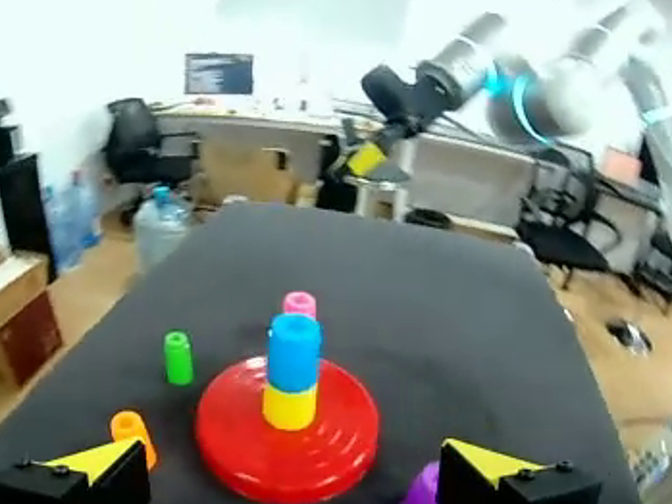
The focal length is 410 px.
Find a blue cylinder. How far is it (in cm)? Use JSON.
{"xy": [293, 347], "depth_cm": 30.7}
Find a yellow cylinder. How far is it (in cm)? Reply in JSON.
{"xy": [289, 410], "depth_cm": 33.7}
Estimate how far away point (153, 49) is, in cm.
255.6
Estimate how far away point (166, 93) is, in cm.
292.4
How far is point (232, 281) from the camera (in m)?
0.615
